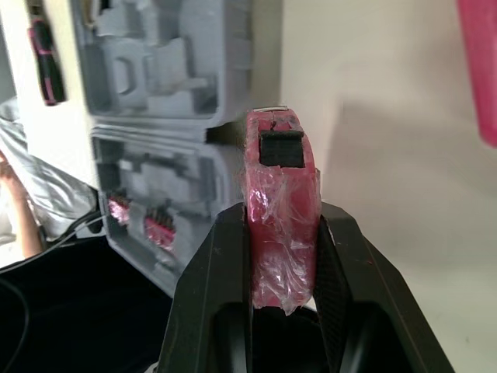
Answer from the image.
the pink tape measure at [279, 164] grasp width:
1.8 cm.
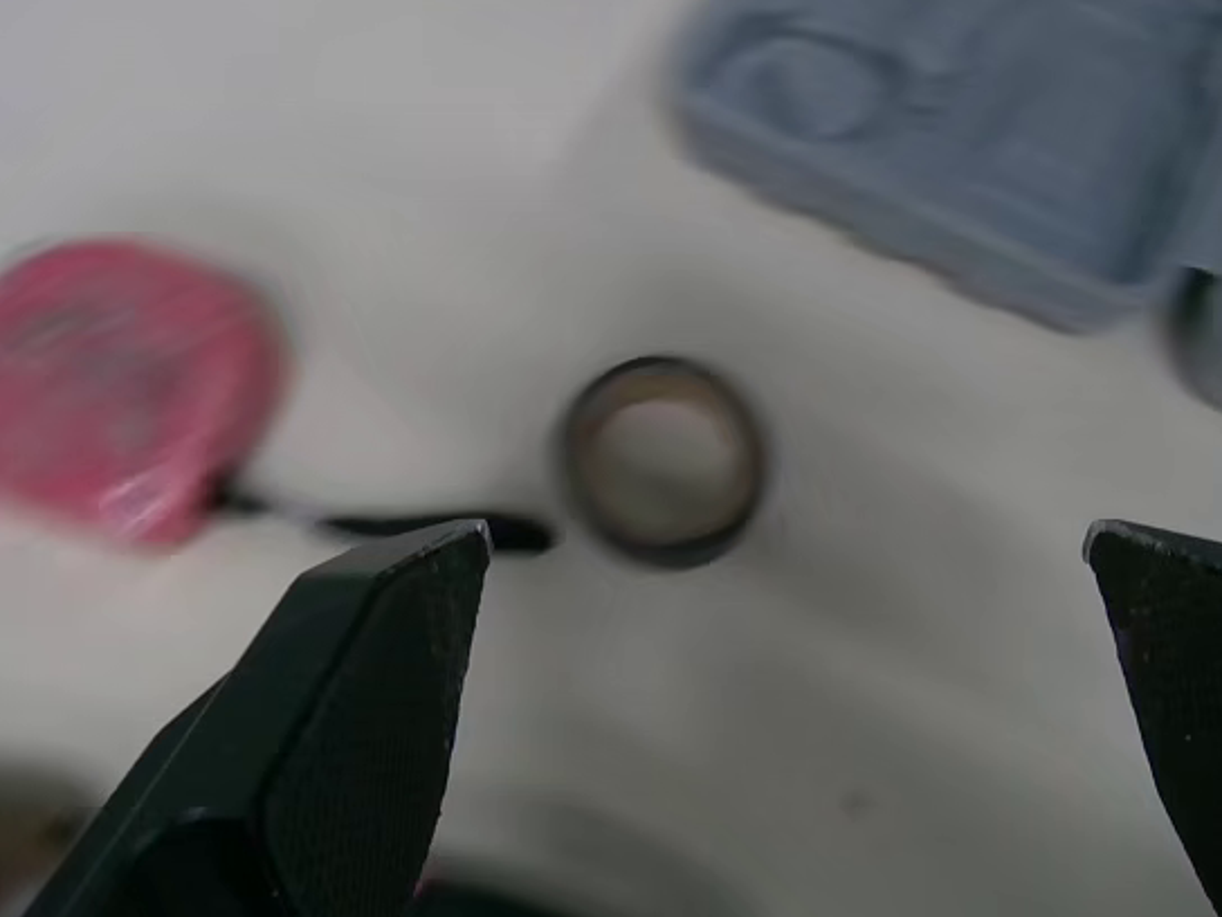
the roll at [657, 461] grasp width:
4.2 cm.
